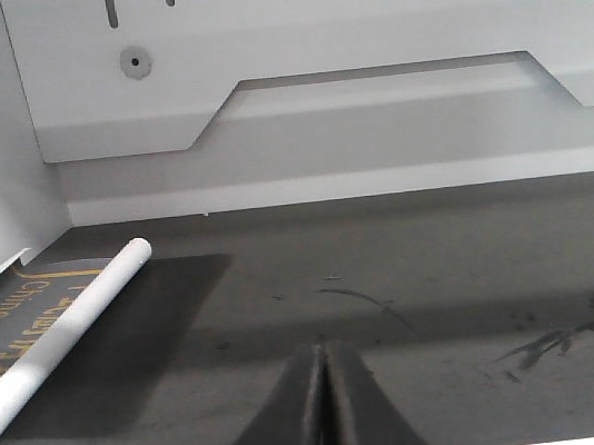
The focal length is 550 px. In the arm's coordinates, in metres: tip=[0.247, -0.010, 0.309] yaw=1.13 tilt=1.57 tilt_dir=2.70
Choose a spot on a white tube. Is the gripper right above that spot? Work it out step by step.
White tube: at (5, 399)
Where the gripper would land: below the image
Offset right in the image ≈ -0.282 m
Offset up in the image ≈ 0.285 m
Image right, in the arm's axes = (cos(yaw), sin(yaw)) = (cos(1.13), sin(1.13)) = (0.427, 0.904)
Image up, in the arm's axes = (-sin(yaw), cos(yaw)) = (-0.904, 0.427)
Move = offset right × image right + offset up × image up = -0.282 × (0.427, 0.904) + 0.285 × (-0.904, 0.427) = (-0.378, -0.133) m
Goal = tip + move = (0.247, -0.010) + (-0.378, -0.133) = (-0.131, -0.143) m
Length of the move = √((-0.378)² + (-0.133)²) = 0.401 m
Lined up (within 0.02 m)? 0.401 ≥ 0.02, so no
